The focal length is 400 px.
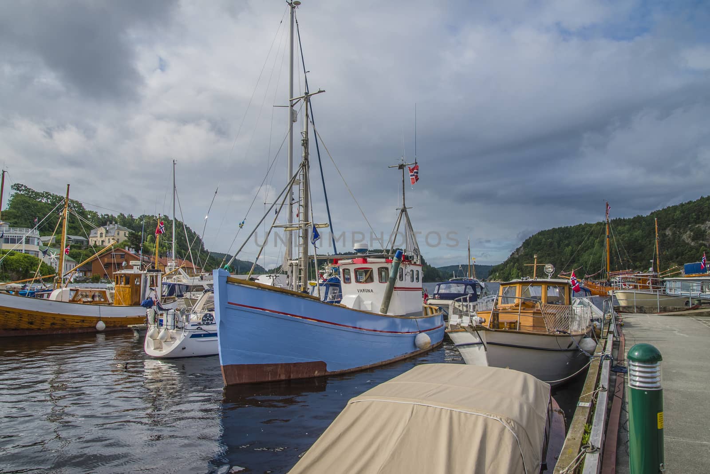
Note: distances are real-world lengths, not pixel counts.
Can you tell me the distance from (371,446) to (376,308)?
1232 centimetres

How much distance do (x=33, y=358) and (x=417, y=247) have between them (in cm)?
1789

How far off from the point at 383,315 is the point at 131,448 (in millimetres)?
8471

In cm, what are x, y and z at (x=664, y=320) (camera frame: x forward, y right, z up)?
(1944, 1516, -410)

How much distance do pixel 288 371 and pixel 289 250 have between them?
807 centimetres

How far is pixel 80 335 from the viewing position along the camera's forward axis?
77.6ft

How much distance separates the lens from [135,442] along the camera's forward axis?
23.9 ft

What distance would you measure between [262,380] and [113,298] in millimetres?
24420

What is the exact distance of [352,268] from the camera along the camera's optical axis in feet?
52.8

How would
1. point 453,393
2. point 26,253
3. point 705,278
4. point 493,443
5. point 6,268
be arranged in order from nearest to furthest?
point 493,443 → point 453,393 → point 705,278 → point 6,268 → point 26,253

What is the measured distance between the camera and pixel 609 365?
7.86 m

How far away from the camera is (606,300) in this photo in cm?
2011

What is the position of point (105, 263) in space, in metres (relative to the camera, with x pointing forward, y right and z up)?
(67.62, -42.59, -4.58)

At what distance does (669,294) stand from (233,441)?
111 ft

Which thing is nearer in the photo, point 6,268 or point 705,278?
point 705,278

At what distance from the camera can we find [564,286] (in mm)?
13078

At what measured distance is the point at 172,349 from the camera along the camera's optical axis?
15.6m

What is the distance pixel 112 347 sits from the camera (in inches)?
753

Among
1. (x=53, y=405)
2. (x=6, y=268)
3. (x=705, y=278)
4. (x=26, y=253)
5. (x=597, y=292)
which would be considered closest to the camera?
(x=53, y=405)

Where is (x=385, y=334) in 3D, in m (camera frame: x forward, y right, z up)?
(14.20, 1.11, -3.49)

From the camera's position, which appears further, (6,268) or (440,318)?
(6,268)

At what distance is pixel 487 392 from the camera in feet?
13.7

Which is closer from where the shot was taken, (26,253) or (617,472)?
(617,472)
